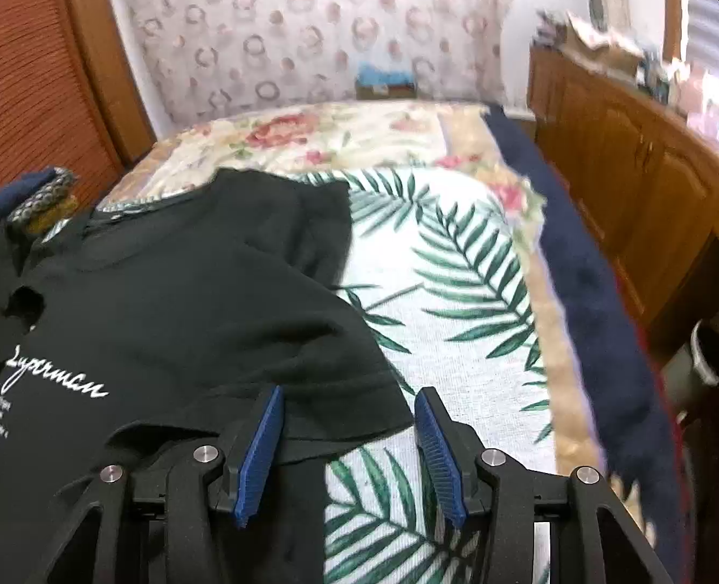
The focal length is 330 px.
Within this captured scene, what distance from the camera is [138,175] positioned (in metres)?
0.930

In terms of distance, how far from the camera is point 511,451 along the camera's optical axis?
0.109m

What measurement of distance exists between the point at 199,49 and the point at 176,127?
1.939 ft

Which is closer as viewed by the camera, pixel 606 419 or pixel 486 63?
pixel 606 419

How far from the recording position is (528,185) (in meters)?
0.692

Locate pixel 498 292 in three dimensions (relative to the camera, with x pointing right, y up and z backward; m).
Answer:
(0.071, 0.000, -0.160)

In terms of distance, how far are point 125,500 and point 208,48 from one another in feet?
7.276

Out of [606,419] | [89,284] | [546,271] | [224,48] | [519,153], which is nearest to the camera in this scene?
[89,284]

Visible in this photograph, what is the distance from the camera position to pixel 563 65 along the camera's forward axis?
109.6cm

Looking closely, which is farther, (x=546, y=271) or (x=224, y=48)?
(x=224, y=48)

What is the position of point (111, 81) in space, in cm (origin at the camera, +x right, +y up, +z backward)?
(-145.2, 128.8, -125.5)

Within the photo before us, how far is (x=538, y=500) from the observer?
6.1 centimetres

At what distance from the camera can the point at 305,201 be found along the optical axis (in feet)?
0.697

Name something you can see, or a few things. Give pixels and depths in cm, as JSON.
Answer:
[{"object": "leaf-print cover", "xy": [444, 294], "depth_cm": 16.4}, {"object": "black cloth", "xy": [207, 315], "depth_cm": 16.3}]

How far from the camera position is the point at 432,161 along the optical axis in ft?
2.620

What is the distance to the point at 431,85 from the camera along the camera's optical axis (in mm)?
1614

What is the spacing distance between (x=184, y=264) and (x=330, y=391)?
13.7 cm

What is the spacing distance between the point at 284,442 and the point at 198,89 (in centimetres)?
225.9
